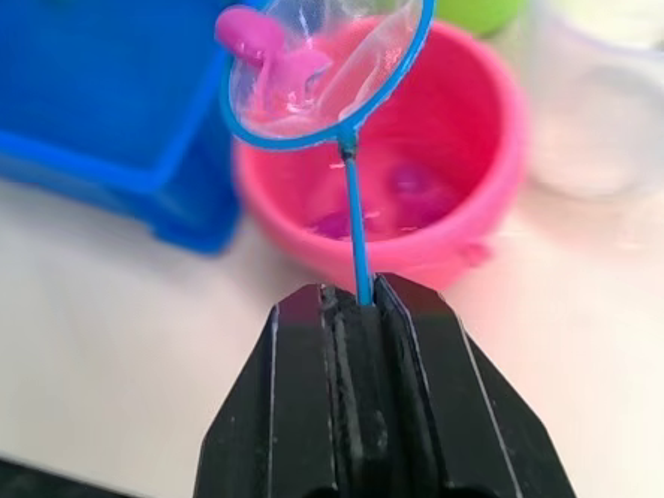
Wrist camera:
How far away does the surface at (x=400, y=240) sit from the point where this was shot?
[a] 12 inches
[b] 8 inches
[b] 8 inches
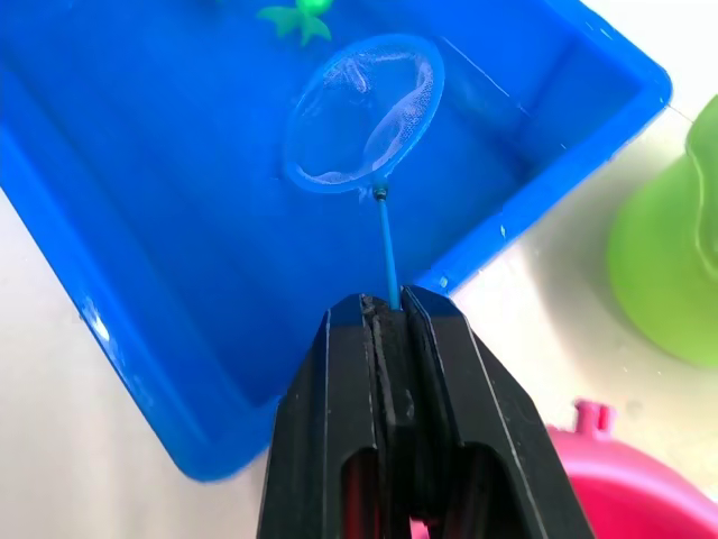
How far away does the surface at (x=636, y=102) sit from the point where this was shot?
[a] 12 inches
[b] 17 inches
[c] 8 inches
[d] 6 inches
[d] 6 inches
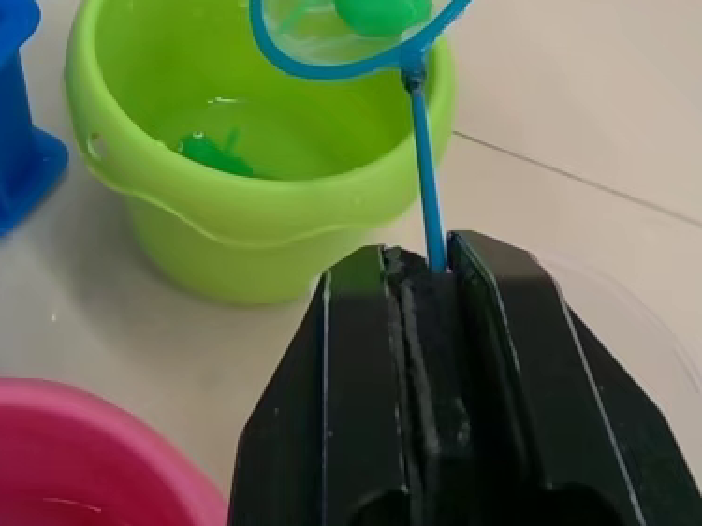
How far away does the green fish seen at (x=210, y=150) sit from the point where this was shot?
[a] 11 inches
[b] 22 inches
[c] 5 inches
[a] 11 inches
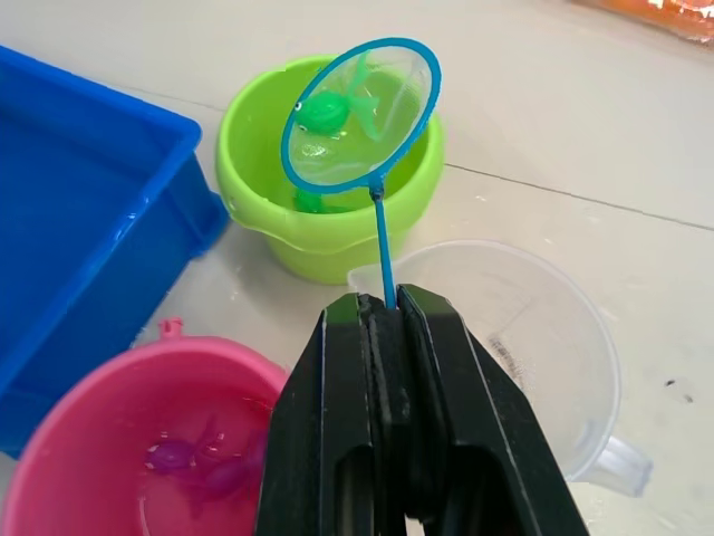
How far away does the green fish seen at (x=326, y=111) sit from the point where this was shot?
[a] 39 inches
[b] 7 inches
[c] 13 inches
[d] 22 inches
[b] 7 inches
